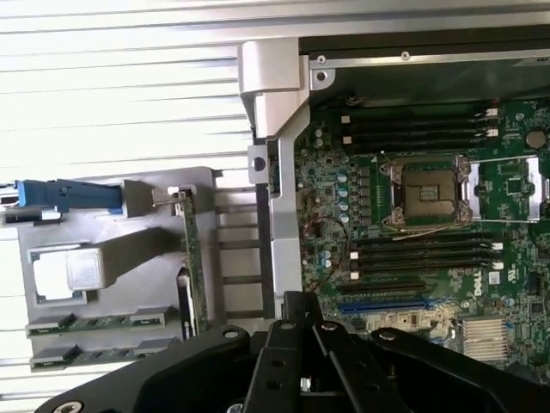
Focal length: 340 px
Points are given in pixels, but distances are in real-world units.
Can you estimate how far the spot at (376, 218) is from the spot at (310, 33)? Tell me briefly.
About 8 inches, straight-line.
Which of the two, the spot at (445, 147) or the spot at (19, 188), is further from the camera? Answer in a sentence.
The spot at (445, 147), it's more distant.
Compute the norm of the vector from the spot at (445, 147) to the spot at (480, 220). Answer in a sentence.
My estimate is 3 inches.
Range to the spot at (117, 353)? Tell me briefly.
Roughly 14 inches from the viewpoint.
